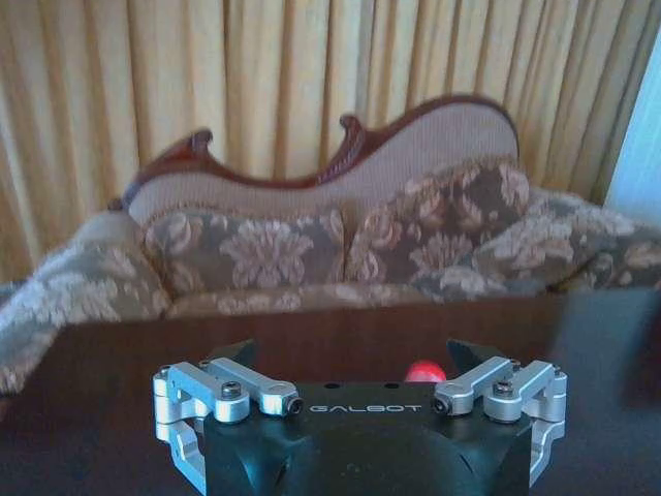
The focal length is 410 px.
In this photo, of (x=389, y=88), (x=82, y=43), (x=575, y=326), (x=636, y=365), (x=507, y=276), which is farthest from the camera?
(x=389, y=88)

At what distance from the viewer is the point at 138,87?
1.84 metres

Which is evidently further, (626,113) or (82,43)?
(626,113)

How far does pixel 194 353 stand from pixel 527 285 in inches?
43.80

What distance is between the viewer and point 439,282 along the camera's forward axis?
1.40 m

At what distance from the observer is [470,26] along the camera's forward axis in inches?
83.69

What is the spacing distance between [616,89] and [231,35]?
228.0 cm

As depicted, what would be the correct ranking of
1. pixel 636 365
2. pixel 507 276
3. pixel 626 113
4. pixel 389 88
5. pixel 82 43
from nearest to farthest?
pixel 636 365 → pixel 507 276 → pixel 82 43 → pixel 389 88 → pixel 626 113

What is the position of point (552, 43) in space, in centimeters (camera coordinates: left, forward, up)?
(-123.9, 227.5, 118.2)

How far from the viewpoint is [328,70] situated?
2.00 metres

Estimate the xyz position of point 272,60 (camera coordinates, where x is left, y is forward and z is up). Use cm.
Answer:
(28.6, 192.8, 91.9)

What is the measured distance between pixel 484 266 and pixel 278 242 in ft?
2.33

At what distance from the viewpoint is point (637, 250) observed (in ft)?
3.92

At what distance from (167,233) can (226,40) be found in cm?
106.5

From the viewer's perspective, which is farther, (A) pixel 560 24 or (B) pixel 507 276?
(A) pixel 560 24

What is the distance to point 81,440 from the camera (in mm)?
306

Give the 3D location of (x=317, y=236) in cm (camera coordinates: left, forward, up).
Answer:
(5.2, 146.3, 6.2)

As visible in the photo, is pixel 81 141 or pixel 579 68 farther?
pixel 579 68

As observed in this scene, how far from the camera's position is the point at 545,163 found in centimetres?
244.5

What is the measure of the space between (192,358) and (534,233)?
50.90 inches

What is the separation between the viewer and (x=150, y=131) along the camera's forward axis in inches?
76.08

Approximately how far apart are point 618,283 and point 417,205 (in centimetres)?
66.9

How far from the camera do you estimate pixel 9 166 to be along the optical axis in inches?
70.05
